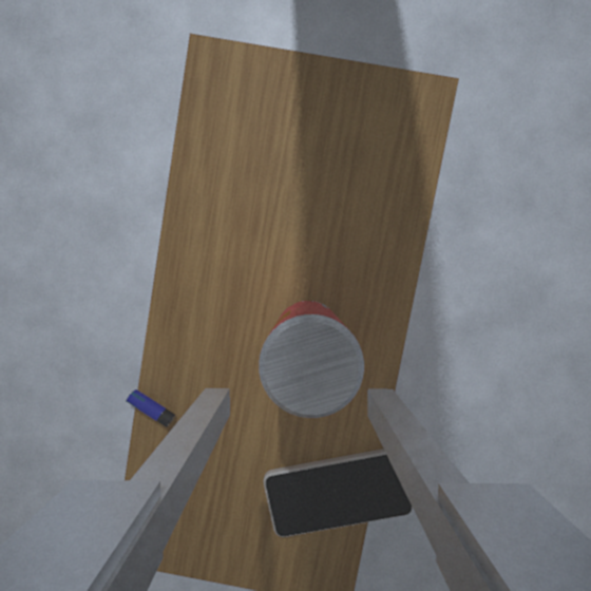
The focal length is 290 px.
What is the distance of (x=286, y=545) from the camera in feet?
1.027

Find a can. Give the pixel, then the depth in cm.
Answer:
[310, 361], 17.6 cm

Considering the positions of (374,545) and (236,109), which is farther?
(374,545)

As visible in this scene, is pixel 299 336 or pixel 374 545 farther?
pixel 374 545

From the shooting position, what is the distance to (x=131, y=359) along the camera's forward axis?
1.002 feet

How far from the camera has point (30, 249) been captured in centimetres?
30.1

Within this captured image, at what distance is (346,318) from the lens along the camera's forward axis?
11.68 inches

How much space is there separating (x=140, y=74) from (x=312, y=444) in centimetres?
41.7

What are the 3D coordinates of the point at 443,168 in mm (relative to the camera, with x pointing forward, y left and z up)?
(286, -147, 126)

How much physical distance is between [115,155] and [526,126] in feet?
1.343

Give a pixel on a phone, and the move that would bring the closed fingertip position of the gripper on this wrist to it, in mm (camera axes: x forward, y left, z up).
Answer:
[335,493], offset (163, -40, -156)

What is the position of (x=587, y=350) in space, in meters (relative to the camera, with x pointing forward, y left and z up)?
(0.293, -0.297, -0.056)

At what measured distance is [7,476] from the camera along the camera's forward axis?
12.46 inches

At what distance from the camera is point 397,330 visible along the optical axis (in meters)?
0.296

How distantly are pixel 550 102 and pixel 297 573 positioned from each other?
550mm

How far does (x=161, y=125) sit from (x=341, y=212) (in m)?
0.201

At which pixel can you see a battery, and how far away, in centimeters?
(150, 407), 29.4 centimeters

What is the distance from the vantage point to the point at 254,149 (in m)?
0.289

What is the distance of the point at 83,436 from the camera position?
1.022ft
